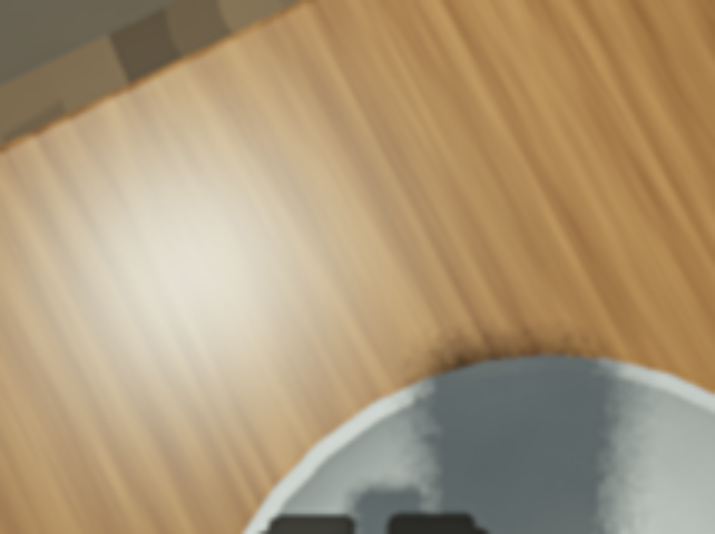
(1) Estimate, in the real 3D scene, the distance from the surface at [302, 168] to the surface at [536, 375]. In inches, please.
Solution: around 3.0 inches
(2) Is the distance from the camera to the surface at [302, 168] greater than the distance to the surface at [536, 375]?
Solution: yep
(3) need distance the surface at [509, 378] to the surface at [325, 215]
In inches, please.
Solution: around 2.5 inches
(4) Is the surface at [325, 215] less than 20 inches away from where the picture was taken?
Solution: yep
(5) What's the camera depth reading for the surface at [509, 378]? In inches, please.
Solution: around 7.8 inches
